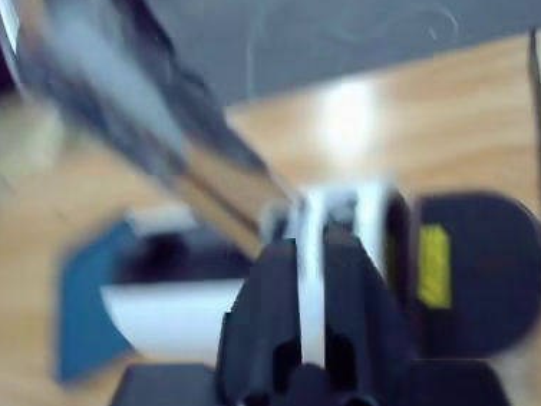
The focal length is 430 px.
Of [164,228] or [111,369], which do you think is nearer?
[164,228]

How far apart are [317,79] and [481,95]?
146.6cm

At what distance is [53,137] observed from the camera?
139.0cm

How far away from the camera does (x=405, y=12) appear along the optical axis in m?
1.844

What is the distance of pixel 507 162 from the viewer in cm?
42.6

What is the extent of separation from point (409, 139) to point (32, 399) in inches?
24.67

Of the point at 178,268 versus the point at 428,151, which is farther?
the point at 428,151

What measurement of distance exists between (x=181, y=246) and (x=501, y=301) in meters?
0.190

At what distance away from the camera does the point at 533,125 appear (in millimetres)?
434

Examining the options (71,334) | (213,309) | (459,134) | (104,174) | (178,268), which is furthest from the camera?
(104,174)

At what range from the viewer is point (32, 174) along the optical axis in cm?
97.2

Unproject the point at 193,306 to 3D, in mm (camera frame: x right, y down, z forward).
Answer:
(-46, 61, 252)

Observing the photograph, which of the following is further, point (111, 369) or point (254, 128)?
point (254, 128)

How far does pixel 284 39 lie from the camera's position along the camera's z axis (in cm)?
217.5

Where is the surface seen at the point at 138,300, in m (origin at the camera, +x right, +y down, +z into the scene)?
(-0.084, 0.062, 0.274)

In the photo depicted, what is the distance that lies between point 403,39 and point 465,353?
1770 millimetres

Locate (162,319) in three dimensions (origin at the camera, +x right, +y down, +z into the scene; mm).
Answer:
(-68, 73, 267)

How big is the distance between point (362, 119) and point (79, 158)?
597 mm

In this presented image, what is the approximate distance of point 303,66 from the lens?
6.536ft

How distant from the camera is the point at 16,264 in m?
0.815

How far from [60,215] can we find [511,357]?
0.808 m

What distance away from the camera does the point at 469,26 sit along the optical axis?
5.312 feet

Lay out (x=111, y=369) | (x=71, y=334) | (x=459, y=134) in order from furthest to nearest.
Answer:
(x=71, y=334), (x=111, y=369), (x=459, y=134)
